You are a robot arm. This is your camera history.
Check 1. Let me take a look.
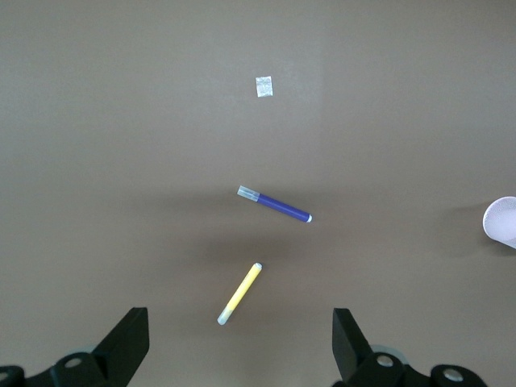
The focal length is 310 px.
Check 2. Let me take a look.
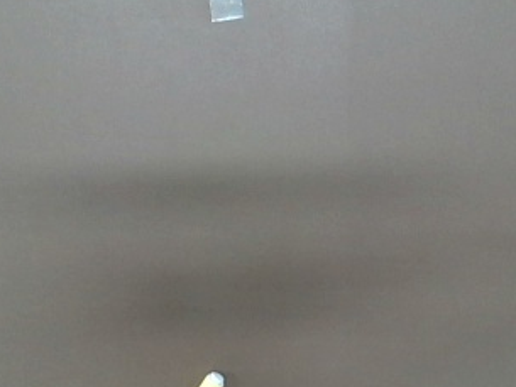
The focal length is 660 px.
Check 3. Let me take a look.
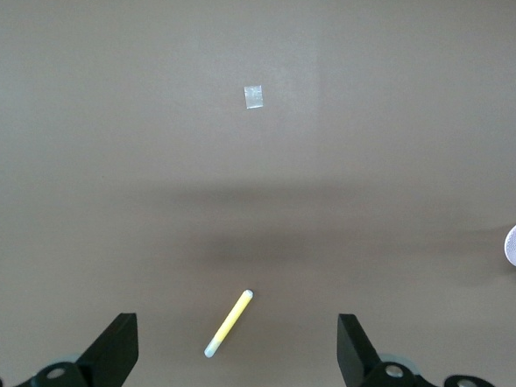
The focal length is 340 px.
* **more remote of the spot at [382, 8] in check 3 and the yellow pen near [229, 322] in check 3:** The yellow pen near [229, 322] in check 3.
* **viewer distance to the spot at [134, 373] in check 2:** 53.9 centimeters.
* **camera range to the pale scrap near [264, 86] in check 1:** 49.1 centimeters.
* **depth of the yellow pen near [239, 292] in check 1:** 55.0 centimeters.
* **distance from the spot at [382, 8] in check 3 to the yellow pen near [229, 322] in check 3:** 51.2 centimeters.
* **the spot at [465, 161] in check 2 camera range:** 51.0 centimeters.
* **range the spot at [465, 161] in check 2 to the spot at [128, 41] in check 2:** 27.3 centimeters.
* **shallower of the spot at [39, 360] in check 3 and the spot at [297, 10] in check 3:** The spot at [297, 10] in check 3.
